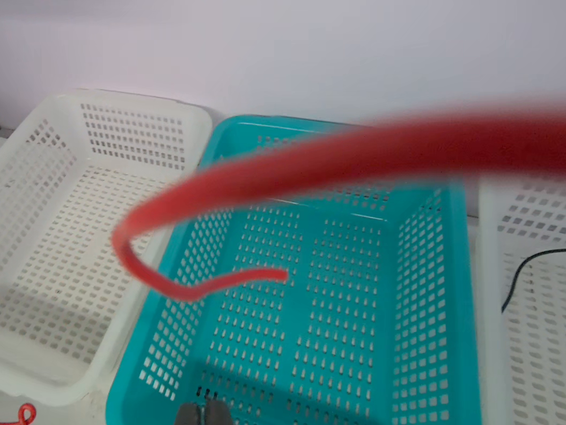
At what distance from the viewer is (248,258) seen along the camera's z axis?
17.87 inches

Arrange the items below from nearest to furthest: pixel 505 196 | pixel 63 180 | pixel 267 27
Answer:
1. pixel 267 27
2. pixel 505 196
3. pixel 63 180

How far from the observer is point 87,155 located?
520 millimetres

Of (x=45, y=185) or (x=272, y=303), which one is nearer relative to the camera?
(x=272, y=303)

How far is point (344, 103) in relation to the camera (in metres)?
0.44

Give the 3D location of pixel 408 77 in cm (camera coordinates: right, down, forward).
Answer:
(11.9, -12.6, 40.1)

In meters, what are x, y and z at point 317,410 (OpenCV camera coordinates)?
(0.030, 0.182, 0.373)

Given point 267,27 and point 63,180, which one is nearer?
point 267,27

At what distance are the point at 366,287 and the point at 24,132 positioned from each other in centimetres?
47.2

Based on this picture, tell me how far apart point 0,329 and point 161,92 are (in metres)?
0.35

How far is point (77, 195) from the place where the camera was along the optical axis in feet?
1.60

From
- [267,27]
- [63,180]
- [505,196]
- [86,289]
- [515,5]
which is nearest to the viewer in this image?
[515,5]

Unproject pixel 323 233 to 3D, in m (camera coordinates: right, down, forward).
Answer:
(0.046, 0.025, 0.481)

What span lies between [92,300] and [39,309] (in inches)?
2.72

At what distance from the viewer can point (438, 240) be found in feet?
1.27

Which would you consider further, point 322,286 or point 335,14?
point 322,286

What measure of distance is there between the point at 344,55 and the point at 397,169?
389 mm

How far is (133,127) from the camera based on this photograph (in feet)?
1.58

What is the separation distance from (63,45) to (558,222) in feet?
2.03

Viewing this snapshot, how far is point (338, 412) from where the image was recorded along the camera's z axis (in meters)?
0.37

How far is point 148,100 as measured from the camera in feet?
1.51

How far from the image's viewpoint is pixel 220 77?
436 millimetres

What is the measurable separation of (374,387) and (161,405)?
0.687ft
